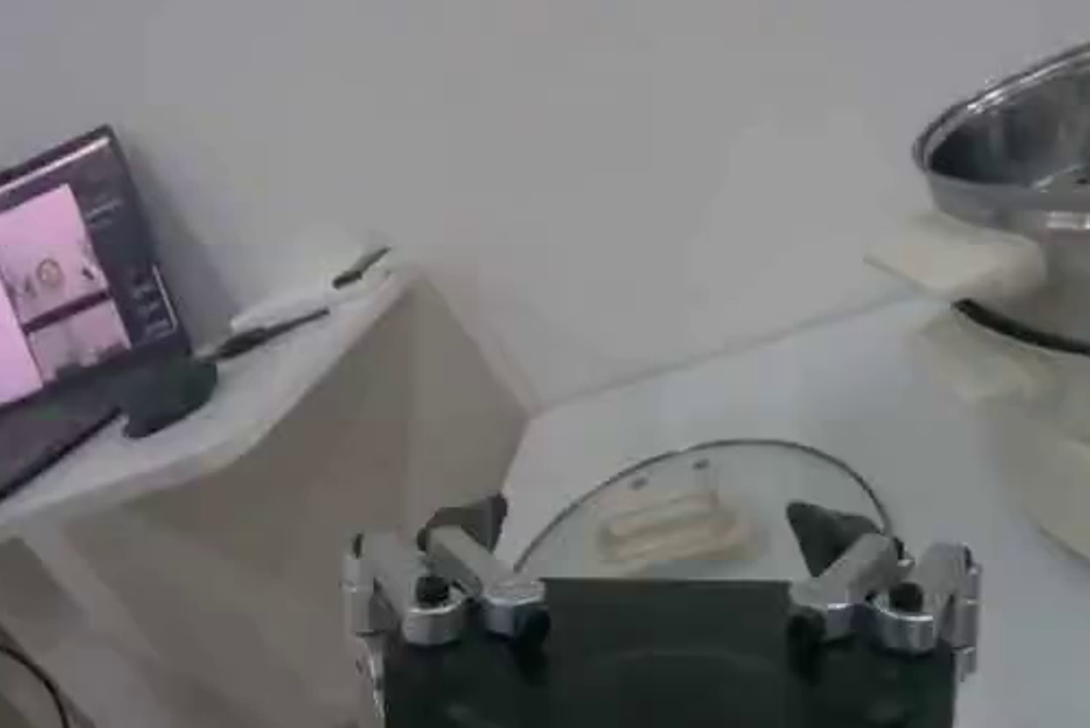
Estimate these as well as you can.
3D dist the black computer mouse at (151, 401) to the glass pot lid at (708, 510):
17.7 inches
